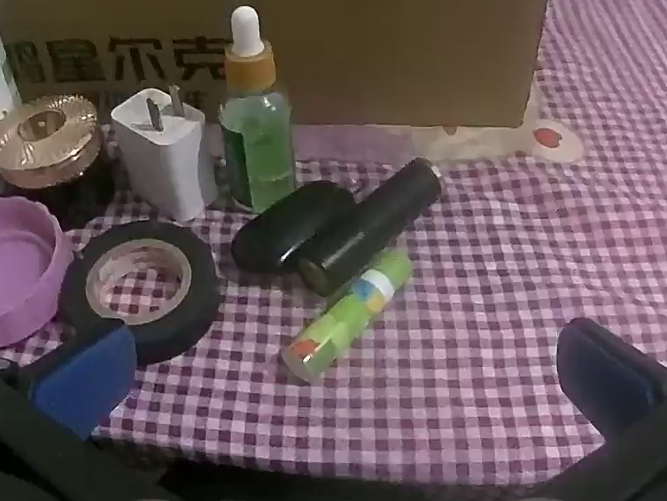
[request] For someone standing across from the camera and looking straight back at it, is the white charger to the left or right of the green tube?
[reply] Right.
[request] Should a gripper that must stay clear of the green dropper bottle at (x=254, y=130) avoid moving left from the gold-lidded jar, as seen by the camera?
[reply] No.
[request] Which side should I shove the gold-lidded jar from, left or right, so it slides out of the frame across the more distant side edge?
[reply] Left.
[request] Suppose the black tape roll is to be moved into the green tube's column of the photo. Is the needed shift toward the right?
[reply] Yes.
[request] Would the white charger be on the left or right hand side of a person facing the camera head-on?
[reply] Right.
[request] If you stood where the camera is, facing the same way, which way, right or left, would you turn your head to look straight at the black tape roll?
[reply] Left.
